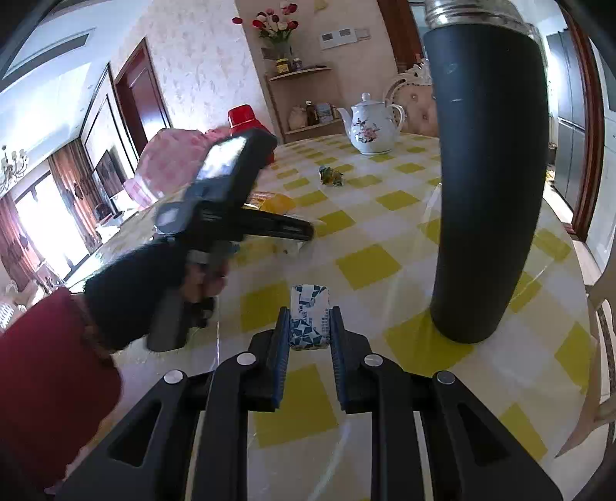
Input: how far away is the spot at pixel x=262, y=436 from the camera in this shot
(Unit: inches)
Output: 4.9
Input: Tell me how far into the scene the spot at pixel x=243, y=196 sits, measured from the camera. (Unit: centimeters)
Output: 18.0
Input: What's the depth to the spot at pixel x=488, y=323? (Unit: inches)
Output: 4.9
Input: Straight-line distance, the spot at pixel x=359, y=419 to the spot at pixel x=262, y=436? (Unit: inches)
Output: 2.6
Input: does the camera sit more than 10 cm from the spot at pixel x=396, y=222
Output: yes
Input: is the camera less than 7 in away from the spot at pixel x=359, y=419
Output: yes
